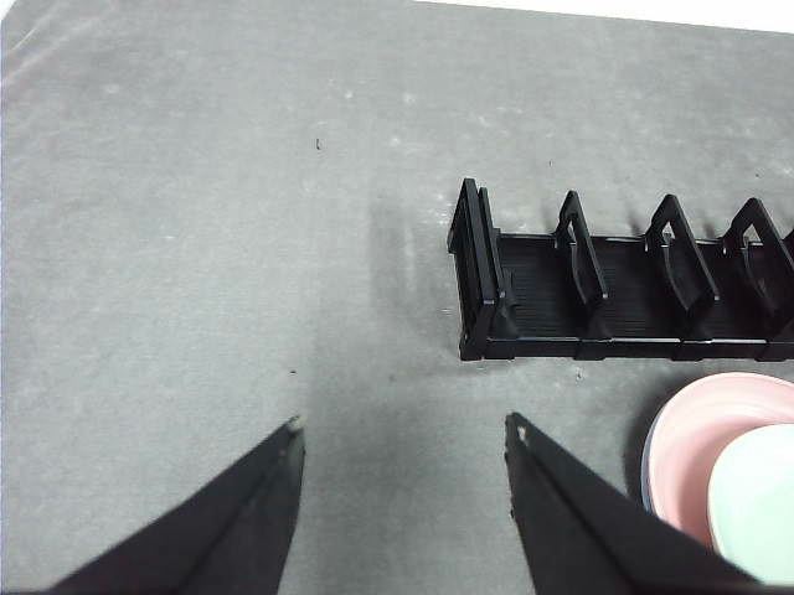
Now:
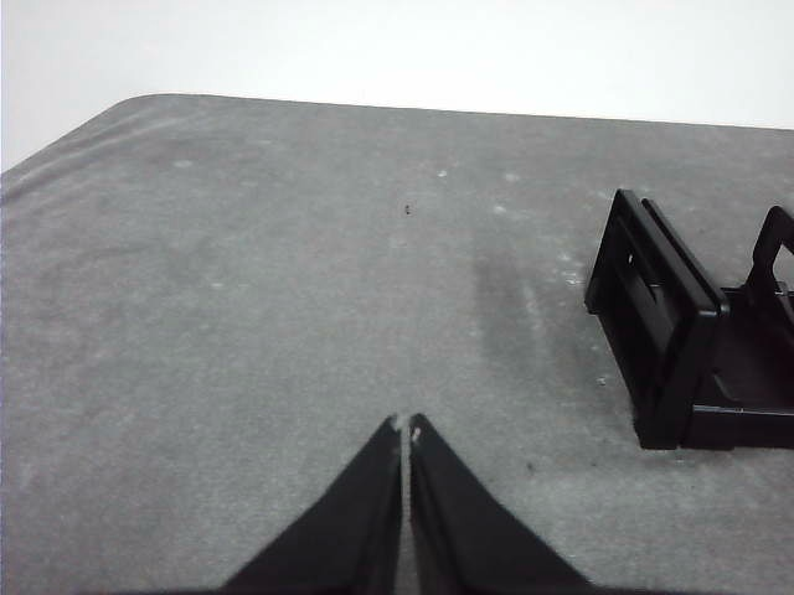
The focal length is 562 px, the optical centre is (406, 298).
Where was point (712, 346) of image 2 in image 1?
[493, 316]
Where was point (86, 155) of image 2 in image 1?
[17, 80]
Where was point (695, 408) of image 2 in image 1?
[490, 339]
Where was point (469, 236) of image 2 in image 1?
[368, 174]
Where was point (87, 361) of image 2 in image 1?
[90, 314]
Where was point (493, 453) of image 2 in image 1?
[370, 369]
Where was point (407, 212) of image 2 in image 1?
[318, 147]
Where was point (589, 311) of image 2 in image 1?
[449, 251]
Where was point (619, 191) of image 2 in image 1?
[464, 180]
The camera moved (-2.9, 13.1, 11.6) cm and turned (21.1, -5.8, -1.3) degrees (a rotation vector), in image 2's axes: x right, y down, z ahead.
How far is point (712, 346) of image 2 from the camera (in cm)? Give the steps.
In image 1: (493, 316)
Lens distortion: small
Corrected for the turn = (493, 316) rotated by (-21.1, 5.8, 1.3) degrees = (560, 542)
Shift in y = 542 - 346 = 196 px
Pixels from centre = 542 - 298 = 244 px
Depth = (focal length · move down - pixels from centre · move ahead) / shift = (562 · 13.1 - 244 · 11.6) / 196 = (7362.2 - 2830.4) / 196 = 4531.8 / 196 = 23.1 cm
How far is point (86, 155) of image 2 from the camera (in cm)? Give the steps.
In image 1: (17, 80)
Lens distortion: small
Corrected for the turn = (17, 80) rotated by (-21.1, 5.8, 1.3) degrees = (121, 296)
Shift in y = 296 - 155 = 141 px
Pixels from centre = 296 - 298 = -2 px
Depth = (focal length · move down - pixels from centre · move ahead) / shift = (562 · 13.1 - (-2) · 11.6) / 141 = (7362.2 - (-23.2)) / 141 = 7385.4 / 141 = 52.4 cm
